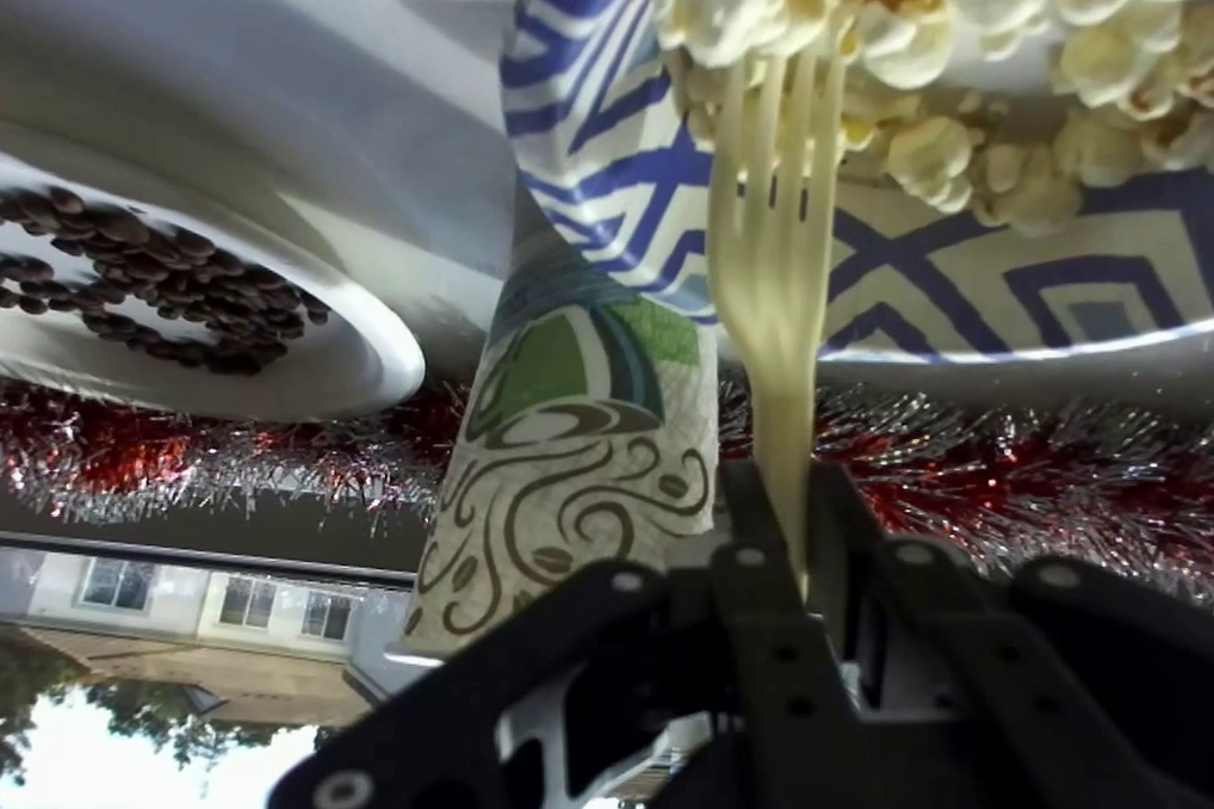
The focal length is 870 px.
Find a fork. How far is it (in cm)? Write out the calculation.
Location: (768, 230)
Edges: (713, 299), (824, 307)
Size in pixels = √((824 − 713)² + (307 − 299)²) = 111 px
True size ≈ 2.0 cm
Distance from the camera = focal length × true size ÷ size in pixels = 870 × 2.0 ÷ 111 = 15.7 cm
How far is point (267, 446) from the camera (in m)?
0.38
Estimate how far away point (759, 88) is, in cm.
15.4
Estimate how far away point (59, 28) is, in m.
0.18
